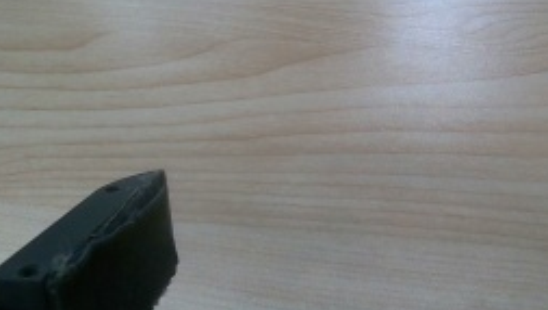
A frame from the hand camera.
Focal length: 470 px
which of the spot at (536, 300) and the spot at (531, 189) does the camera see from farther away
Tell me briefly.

The farther one is the spot at (531, 189).

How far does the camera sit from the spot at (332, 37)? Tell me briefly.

About 0.188 m.

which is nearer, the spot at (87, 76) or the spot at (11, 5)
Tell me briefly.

The spot at (87, 76), it seems.

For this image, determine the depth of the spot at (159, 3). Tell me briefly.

Maybe 0.219 m.

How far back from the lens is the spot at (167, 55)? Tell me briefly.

Around 0.193 m.

